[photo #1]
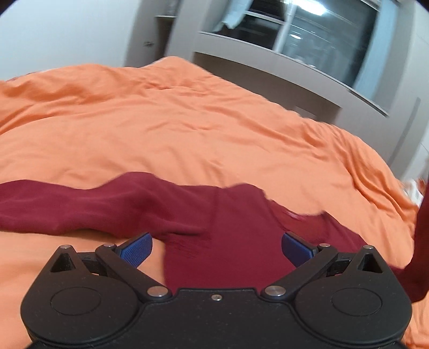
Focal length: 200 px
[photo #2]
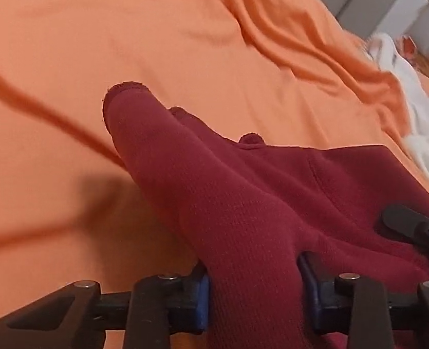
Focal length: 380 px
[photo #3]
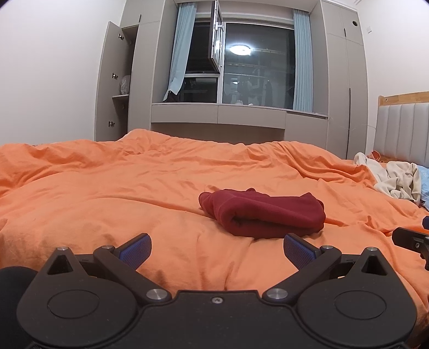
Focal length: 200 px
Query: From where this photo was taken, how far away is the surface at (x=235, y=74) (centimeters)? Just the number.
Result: 267.1
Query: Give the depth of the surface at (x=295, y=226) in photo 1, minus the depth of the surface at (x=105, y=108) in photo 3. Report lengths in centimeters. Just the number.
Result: -158.3
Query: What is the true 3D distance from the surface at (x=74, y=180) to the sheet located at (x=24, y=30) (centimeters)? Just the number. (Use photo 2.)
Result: 22.8
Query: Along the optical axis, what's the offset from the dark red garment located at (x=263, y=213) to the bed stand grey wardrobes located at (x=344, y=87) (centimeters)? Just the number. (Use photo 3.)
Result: 147.9
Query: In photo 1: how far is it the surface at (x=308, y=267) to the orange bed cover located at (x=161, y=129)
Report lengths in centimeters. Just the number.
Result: 53.8
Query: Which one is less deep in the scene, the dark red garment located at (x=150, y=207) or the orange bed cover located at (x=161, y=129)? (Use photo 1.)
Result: dark red garment
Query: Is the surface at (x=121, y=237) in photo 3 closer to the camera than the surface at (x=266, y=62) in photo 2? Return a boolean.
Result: true
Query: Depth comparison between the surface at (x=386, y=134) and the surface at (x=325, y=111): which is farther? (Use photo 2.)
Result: surface at (x=386, y=134)
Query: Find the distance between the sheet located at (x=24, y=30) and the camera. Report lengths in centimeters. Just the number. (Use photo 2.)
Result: 38.1
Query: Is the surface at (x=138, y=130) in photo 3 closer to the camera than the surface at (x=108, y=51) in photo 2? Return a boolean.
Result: false
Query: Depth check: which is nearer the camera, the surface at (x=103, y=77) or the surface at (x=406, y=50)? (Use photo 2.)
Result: surface at (x=103, y=77)
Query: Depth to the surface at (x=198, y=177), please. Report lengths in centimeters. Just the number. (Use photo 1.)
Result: 41.2
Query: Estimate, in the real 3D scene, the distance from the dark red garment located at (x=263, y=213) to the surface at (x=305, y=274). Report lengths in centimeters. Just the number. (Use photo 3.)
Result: 23.3
